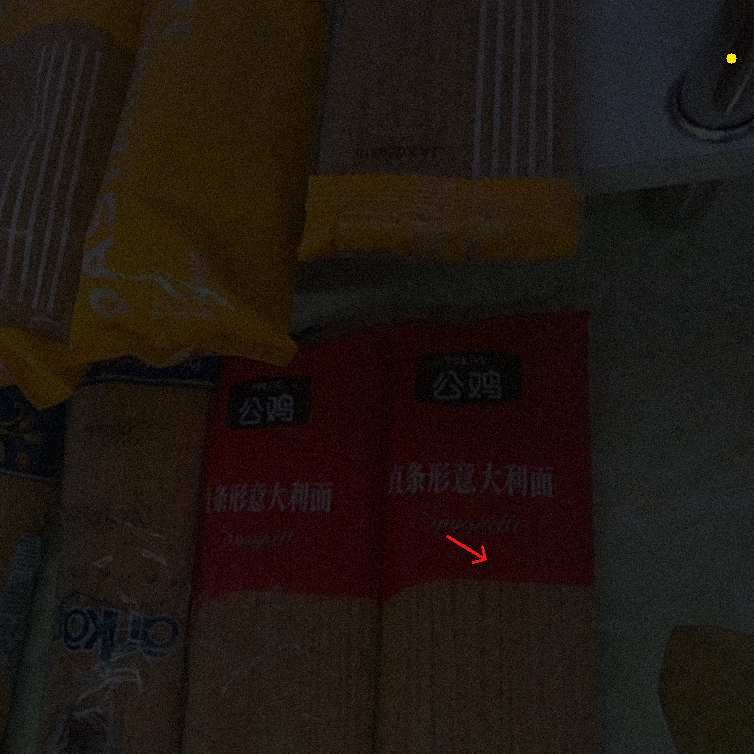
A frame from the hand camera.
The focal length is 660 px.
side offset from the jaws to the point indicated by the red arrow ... right by 2 inches
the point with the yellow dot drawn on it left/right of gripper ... right
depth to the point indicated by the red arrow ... 9 inches
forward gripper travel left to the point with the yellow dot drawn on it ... 6 inches
